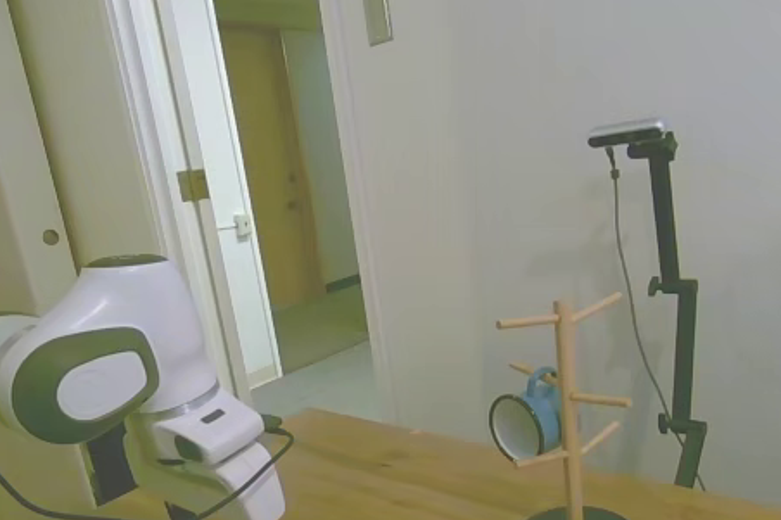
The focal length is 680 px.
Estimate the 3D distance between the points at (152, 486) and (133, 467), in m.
0.031
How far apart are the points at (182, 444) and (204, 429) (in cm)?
2.3
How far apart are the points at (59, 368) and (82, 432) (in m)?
0.054
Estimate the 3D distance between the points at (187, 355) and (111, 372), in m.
0.077
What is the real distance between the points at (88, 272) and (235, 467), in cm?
20.6
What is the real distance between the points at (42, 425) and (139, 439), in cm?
11.5
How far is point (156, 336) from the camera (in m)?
0.574
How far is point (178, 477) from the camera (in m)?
0.655
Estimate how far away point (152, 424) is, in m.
0.598
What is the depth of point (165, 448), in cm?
60.2
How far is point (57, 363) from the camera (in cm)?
50.5
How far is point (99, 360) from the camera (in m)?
0.522
